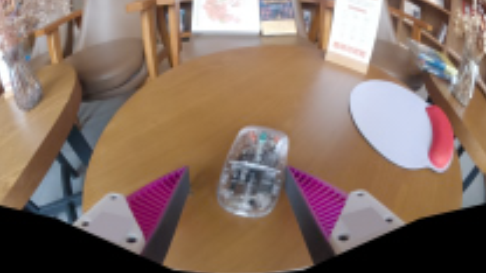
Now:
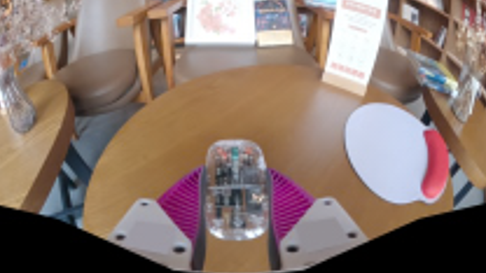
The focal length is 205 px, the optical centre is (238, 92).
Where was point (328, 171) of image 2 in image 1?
[335, 134]
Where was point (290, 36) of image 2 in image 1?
[294, 25]
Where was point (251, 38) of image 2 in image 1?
[255, 27]
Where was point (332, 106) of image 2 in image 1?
[336, 80]
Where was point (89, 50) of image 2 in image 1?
[95, 40]
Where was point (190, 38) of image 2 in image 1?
[196, 26]
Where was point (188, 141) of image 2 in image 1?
[197, 106]
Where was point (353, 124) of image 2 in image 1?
[358, 95]
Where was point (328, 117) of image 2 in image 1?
[332, 89]
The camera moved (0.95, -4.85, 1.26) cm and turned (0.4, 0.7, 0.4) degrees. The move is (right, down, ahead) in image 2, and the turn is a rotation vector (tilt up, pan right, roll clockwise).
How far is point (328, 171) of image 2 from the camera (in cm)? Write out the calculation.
Same point in image 1: (335, 134)
Lens distortion: too large to triangulate
Depth by eye ~ 24.3 cm
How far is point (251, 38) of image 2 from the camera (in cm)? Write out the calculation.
Same point in image 1: (255, 27)
Lens distortion: small
Without the rotation = (255, 27) rotated by (-0.4, -0.7, -0.4) degrees = (252, 29)
Disparity in y = 29 - 38 = -9 px, too small to triangulate
Depth by eye ~ 85.6 cm
